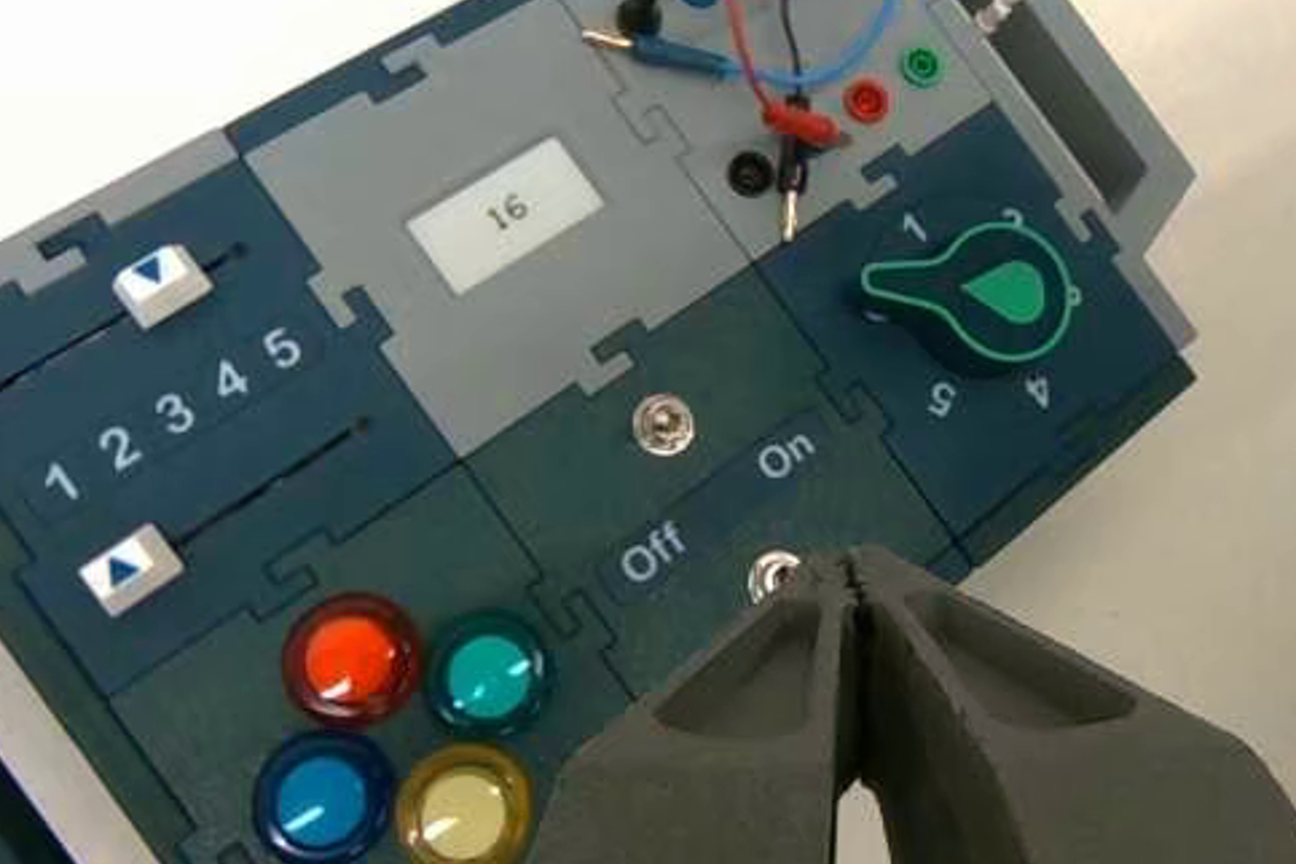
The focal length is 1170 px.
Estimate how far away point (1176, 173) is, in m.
0.382
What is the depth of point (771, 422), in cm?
33.2
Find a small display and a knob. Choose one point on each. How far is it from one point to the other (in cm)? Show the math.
Small display: pixel (505, 213), depth ≈ 32.5 cm
Knob: pixel (969, 299), depth ≈ 33.2 cm
Gap across the image ≈ 13.3 cm
Depth gap = 33.2 - 32.5 = 0.7 cm
Distance = sqrt(gap across the image^2 + depth gap^2) = sqrt(13.3^2 + 0.7^2) = 13.3 cm
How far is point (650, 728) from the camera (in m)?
0.089
